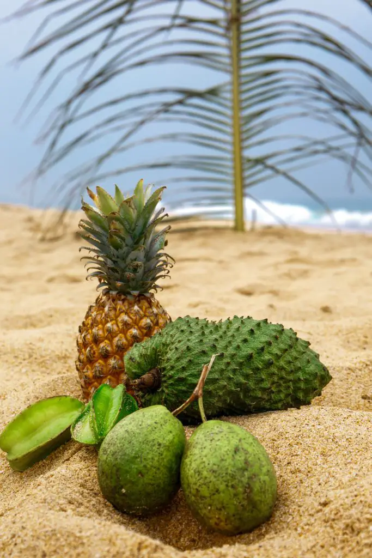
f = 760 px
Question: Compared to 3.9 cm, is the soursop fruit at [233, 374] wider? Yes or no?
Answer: yes

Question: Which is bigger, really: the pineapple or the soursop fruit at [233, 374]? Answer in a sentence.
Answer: It'd be the pineapple.

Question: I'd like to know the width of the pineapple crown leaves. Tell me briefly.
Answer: Maybe 9.2 cm.

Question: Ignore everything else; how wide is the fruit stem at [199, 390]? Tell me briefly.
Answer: The fruit stem at [199, 390]: about 0.7 cm.

